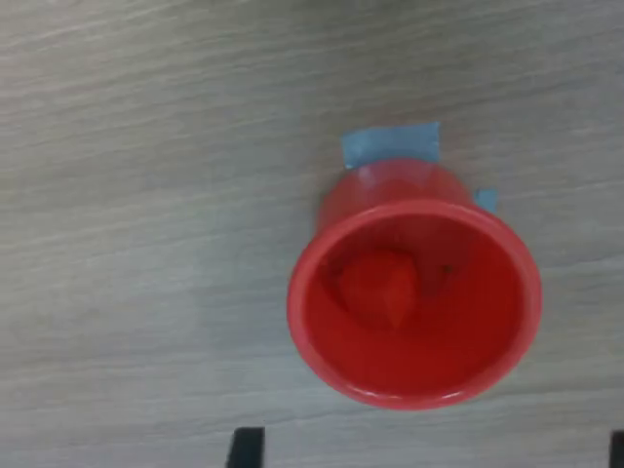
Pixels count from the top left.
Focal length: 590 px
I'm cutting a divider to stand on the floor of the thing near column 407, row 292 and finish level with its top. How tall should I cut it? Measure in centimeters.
6.5 centimeters
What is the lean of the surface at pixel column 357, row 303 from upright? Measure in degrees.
67 degrees
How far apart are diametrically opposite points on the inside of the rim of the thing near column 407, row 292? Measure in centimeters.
8.5 centimeters
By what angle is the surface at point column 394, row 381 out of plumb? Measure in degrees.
4 degrees
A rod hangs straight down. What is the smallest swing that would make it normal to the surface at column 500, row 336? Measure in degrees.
80 degrees
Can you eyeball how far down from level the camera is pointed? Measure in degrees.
64 degrees
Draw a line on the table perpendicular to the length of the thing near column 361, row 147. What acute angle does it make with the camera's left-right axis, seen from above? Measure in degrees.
79 degrees
